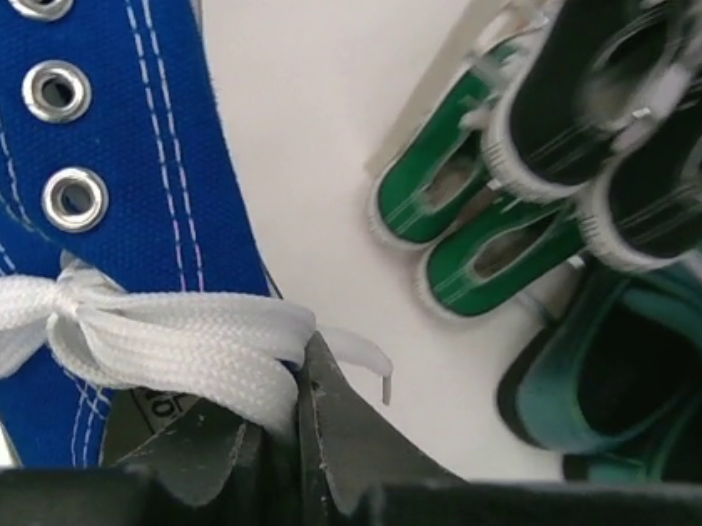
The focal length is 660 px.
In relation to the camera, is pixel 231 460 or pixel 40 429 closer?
pixel 231 460

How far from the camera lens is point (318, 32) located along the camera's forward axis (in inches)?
23.65

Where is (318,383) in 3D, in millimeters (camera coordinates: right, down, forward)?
(-6, 20, 109)

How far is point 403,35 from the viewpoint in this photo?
62.4 cm

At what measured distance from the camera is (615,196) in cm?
35.6

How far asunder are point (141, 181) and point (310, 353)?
44 mm

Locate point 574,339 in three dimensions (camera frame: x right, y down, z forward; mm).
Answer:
(161, 56, 488)

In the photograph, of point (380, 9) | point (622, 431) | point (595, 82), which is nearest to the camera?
point (595, 82)

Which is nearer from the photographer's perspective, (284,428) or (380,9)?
(284,428)

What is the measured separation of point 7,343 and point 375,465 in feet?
0.256

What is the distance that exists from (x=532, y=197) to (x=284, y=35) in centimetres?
32.0

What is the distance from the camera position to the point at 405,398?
1.726ft

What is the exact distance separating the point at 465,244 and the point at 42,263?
0.393m

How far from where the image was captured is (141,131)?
10.4cm

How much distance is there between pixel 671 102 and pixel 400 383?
0.279m

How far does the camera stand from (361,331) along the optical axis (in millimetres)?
532

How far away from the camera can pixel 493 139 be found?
14.33 inches

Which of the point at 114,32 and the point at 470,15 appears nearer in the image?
the point at 114,32

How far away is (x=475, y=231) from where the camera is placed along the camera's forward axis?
49.3 centimetres

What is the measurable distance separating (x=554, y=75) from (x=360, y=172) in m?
0.241

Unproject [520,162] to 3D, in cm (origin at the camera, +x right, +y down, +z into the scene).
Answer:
(8.9, -5.3, 35.3)

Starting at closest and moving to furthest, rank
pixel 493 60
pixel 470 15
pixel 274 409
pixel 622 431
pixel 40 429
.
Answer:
pixel 274 409
pixel 40 429
pixel 470 15
pixel 493 60
pixel 622 431

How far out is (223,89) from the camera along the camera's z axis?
559 mm
